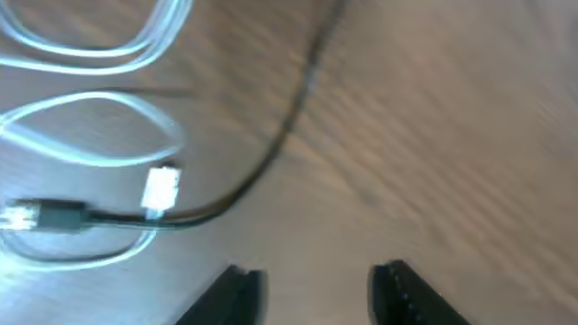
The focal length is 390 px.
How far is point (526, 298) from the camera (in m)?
0.401
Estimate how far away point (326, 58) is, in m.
0.275
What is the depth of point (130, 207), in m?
0.238
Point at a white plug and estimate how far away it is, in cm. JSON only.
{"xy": [163, 192], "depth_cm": 24.4}
